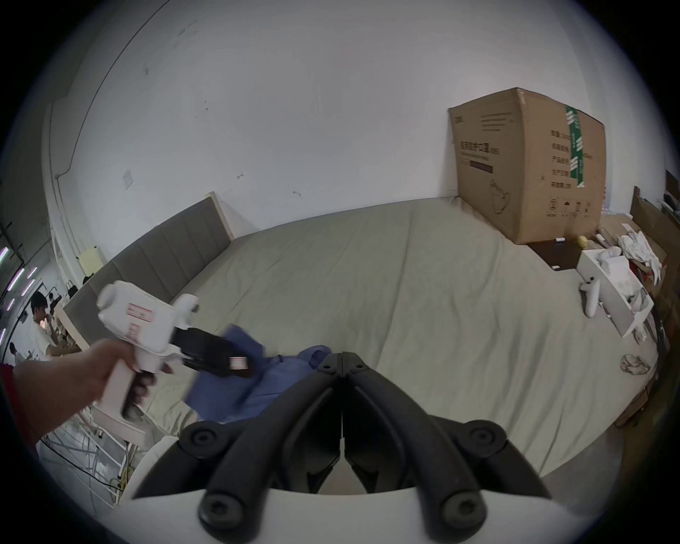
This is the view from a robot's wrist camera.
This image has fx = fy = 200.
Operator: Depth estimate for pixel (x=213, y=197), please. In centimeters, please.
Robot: 114.6cm
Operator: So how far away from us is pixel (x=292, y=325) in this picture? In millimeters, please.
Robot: 460mm
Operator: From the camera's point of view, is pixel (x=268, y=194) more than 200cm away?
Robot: no
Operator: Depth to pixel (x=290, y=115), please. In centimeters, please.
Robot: 84.6cm
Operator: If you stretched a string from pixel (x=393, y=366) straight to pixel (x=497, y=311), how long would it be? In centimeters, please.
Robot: 25.2cm
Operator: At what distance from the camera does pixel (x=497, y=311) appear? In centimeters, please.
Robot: 33.5cm
